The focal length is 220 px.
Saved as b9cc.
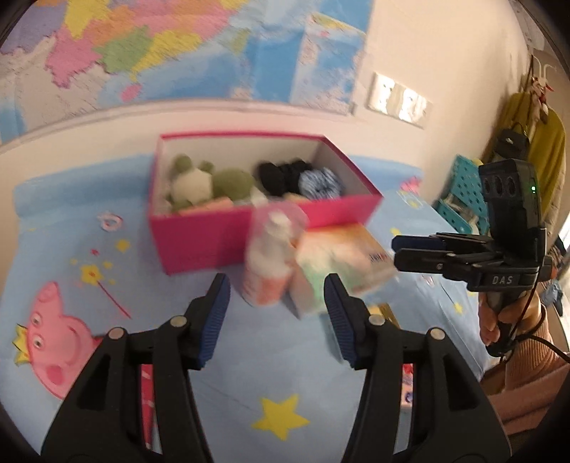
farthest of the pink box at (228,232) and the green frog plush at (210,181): the green frog plush
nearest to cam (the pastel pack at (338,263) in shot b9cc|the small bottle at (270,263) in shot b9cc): the small bottle
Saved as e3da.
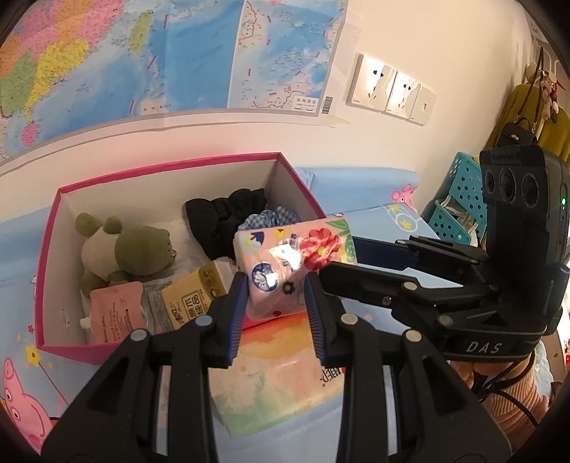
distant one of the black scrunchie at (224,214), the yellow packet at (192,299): the black scrunchie
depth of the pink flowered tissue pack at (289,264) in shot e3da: 12 centimeters
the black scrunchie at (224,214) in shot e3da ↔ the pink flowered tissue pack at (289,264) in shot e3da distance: 15 centimeters
